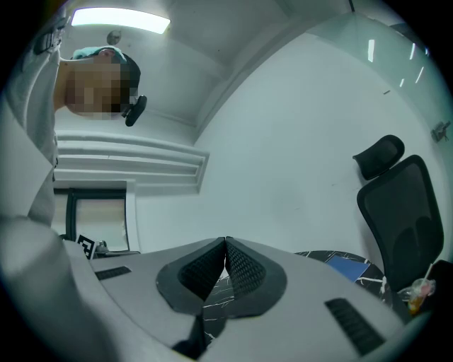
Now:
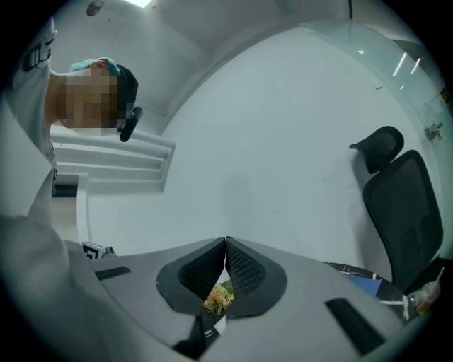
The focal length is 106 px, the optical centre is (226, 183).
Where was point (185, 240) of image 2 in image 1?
[219, 234]
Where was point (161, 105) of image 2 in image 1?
[190, 117]
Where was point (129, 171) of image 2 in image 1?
[170, 176]
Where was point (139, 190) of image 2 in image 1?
[179, 192]
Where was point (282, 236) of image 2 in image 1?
[300, 229]
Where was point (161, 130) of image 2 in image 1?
[193, 140]
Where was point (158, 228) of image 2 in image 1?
[195, 223]
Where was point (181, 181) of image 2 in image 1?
[216, 184]
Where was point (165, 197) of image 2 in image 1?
[201, 198]
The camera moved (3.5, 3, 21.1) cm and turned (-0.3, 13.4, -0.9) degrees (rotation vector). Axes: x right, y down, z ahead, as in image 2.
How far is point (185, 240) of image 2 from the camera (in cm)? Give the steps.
Same point in image 1: (219, 234)
Lens distortion: too large to triangulate
Estimated depth ~ 102.5 cm
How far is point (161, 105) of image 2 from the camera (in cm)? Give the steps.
Same point in image 1: (190, 117)
Lens distortion: too large to triangulate
Estimated depth ~ 158.5 cm
